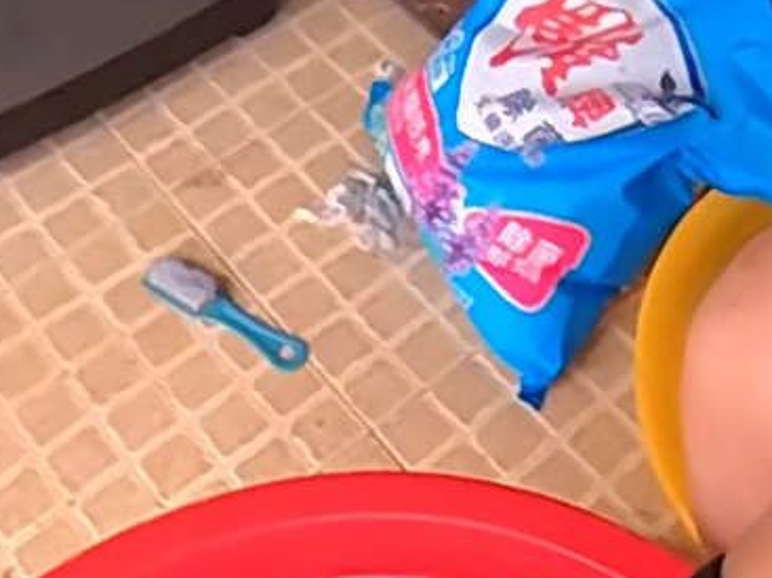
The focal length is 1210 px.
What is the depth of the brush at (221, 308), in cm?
97.6
